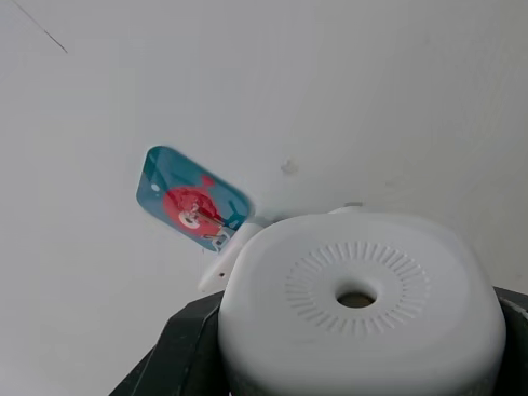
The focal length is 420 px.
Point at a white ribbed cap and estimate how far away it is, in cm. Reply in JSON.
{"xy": [361, 328], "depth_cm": 7.7}
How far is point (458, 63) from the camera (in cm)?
19.0
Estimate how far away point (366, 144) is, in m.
0.234
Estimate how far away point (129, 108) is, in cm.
27.0
